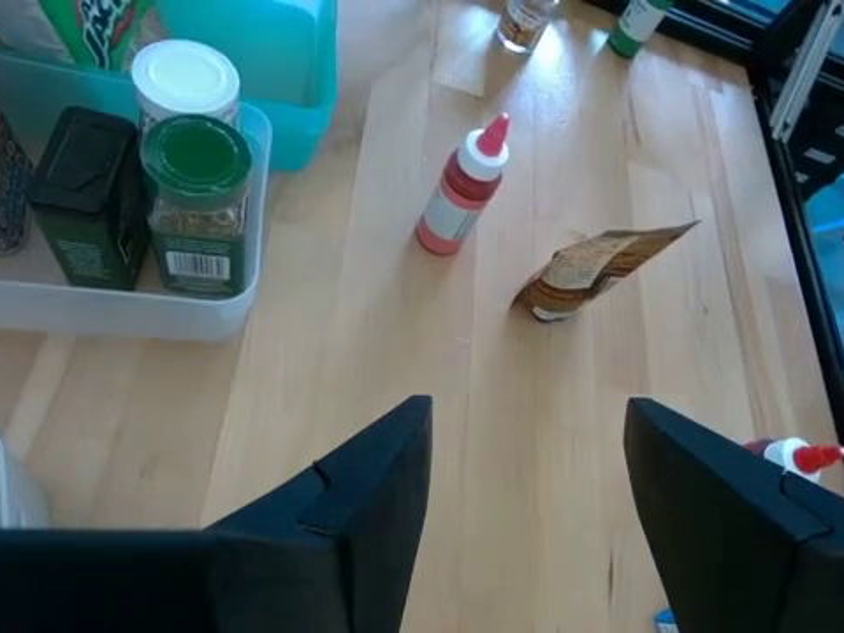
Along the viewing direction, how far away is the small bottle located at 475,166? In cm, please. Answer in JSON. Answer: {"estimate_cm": 32.7}
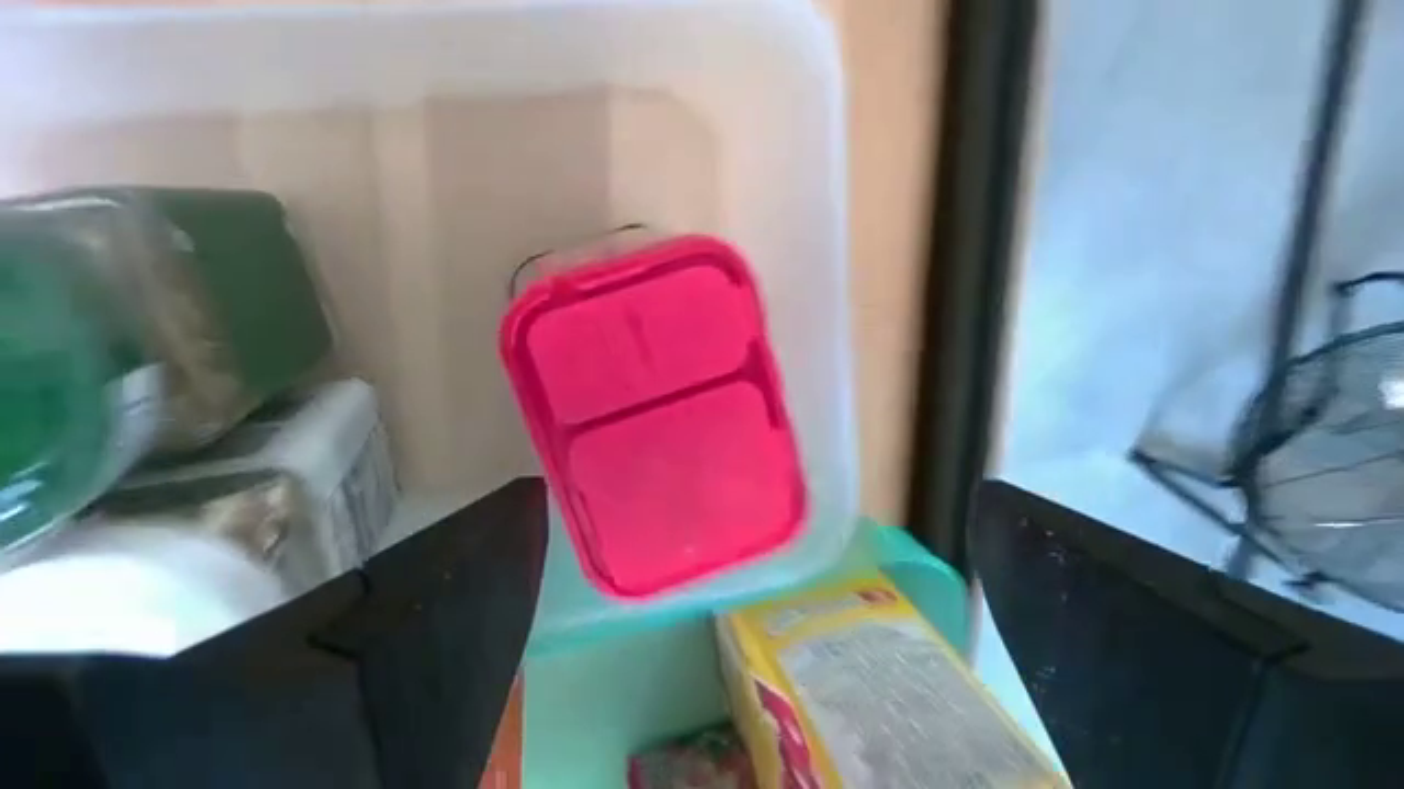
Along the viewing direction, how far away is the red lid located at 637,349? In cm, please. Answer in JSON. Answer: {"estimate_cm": 12.8}
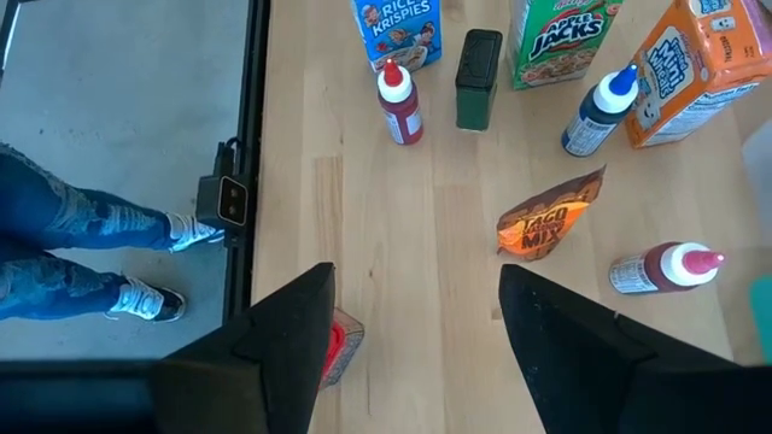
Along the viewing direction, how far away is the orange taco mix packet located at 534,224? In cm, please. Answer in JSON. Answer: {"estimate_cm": 29.9}
